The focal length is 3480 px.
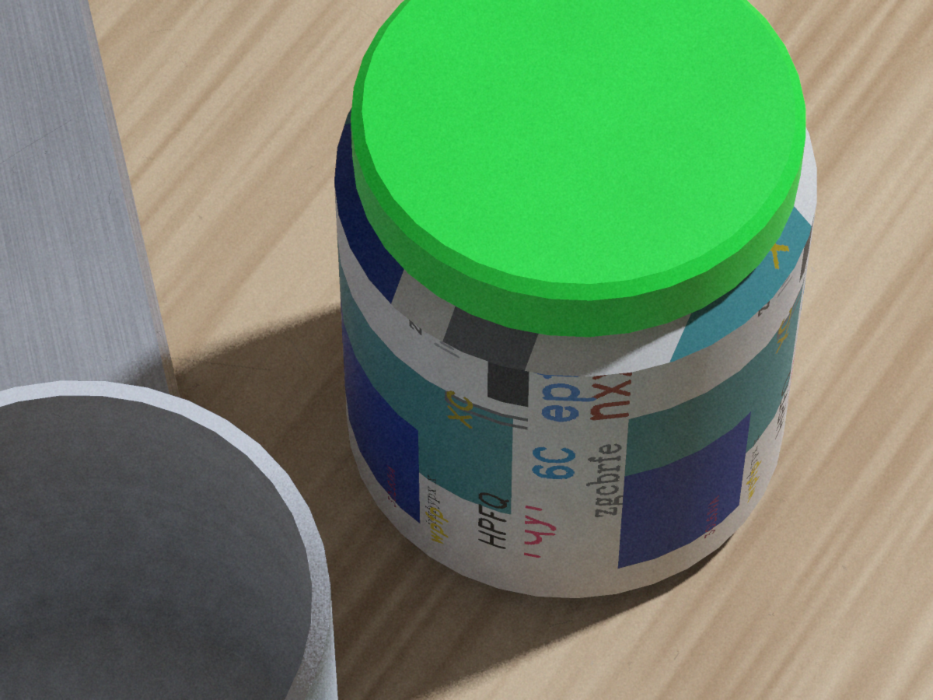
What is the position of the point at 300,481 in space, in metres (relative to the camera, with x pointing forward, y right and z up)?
(0.680, -0.032, -0.026)

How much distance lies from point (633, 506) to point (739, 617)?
0.043 m

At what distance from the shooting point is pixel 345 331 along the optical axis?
0.643m

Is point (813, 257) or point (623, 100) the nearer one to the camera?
point (623, 100)

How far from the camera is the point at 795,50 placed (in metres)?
0.740

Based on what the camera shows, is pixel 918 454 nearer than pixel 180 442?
No

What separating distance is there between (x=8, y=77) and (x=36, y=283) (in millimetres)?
53

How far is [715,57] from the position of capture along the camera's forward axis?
1.994ft

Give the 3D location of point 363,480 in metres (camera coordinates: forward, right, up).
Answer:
(0.673, -0.020, -0.025)

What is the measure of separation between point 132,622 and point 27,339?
6.4cm

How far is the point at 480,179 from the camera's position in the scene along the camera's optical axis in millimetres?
593

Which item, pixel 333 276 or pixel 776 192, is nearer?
pixel 776 192

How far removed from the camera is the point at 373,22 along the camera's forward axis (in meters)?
0.744

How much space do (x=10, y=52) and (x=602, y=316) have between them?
19.0cm

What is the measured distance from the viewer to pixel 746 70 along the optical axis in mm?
606

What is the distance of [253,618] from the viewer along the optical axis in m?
0.635

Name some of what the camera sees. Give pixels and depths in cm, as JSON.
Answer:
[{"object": "jar", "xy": [571, 281], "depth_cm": 58.1}]

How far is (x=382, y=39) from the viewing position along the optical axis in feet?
2.001
